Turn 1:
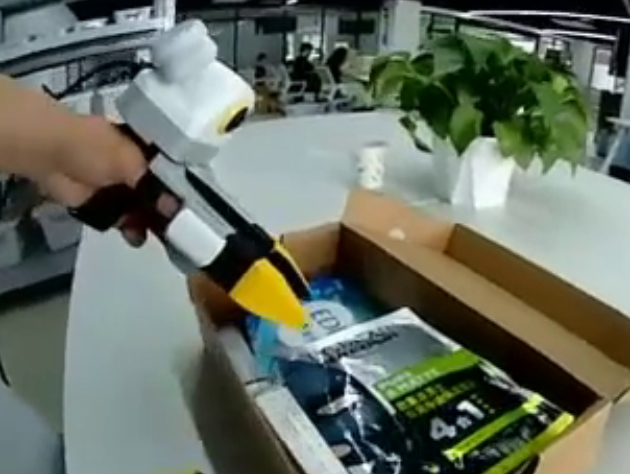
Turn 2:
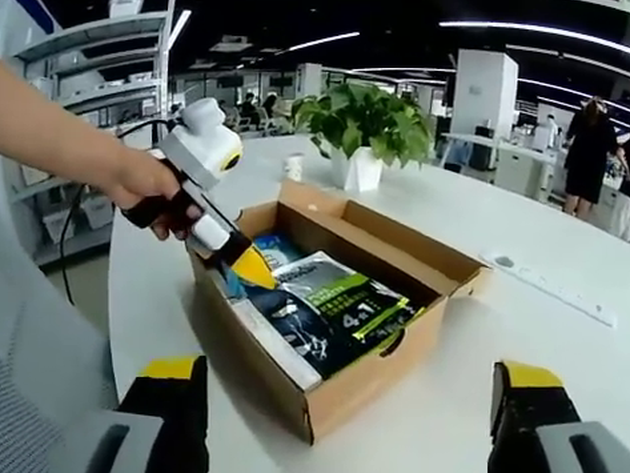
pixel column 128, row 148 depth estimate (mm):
244
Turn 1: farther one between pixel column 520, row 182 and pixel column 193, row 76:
pixel column 520, row 182
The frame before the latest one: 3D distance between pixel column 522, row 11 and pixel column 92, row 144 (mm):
6648
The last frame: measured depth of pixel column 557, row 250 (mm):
464
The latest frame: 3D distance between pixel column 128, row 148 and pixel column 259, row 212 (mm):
216
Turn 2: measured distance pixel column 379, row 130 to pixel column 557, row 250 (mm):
529
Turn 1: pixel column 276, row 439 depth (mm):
215
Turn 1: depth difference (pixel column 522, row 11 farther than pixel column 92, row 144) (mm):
4996
